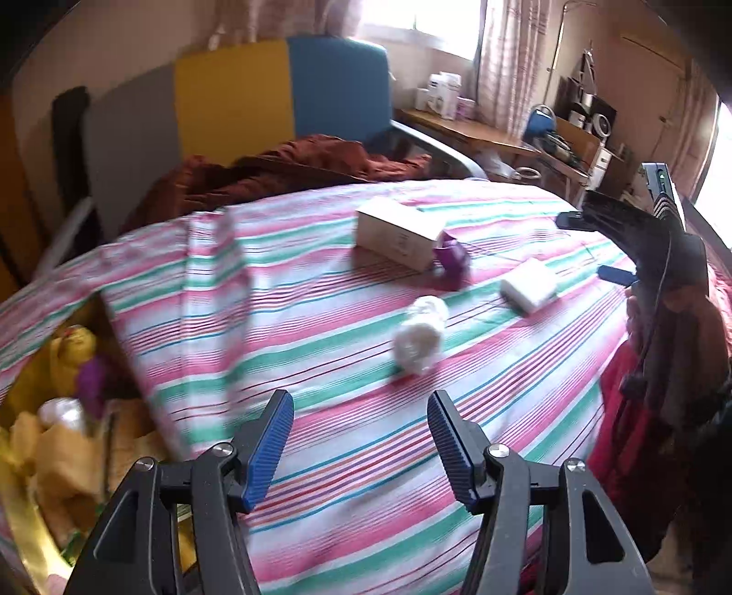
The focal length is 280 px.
The distance from the camera to point (320, 537) is 145 mm.
In camera coordinates, point (537, 403) has a depth of 218 mm.
The distance from the camera to point (530, 290) is 295 mm.
The z-distance from the camera to point (410, 376) is 232 mm.
From point (530, 290) to point (223, 252) it is 382 mm.
Point (223, 252) appears at a camera distance of 322 mm.
